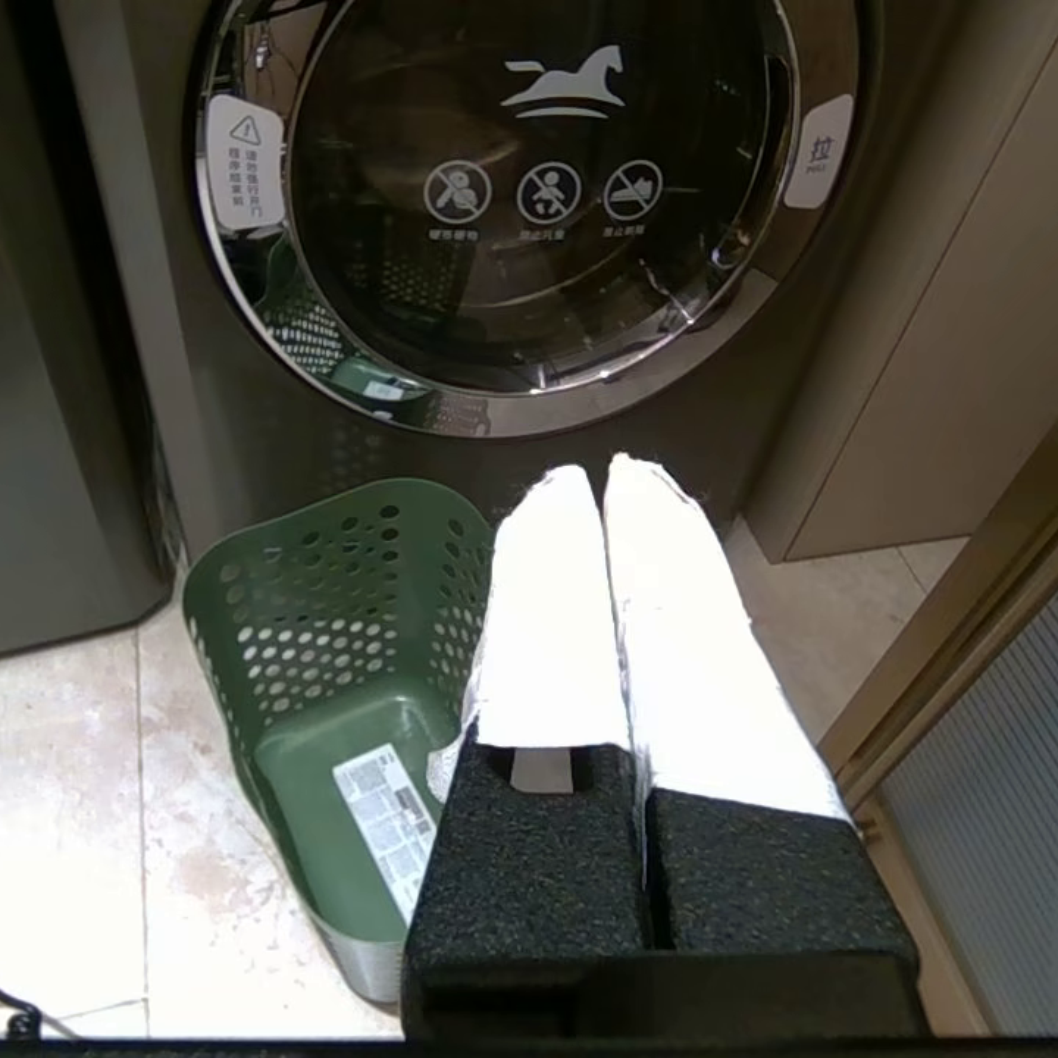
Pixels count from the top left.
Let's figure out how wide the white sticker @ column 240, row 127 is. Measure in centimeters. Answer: From the image, the width of the white sticker @ column 240, row 127 is estimated at 5.1 cm.
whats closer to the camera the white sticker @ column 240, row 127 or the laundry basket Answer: In the comparison between the white sticker @ column 240, row 127 and the laundry basket, the closer to the camera is the white sticker.
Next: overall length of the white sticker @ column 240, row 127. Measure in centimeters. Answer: The real-world length of the white sticker @ column 240, row 127 comes to approximately 9.1 cm.
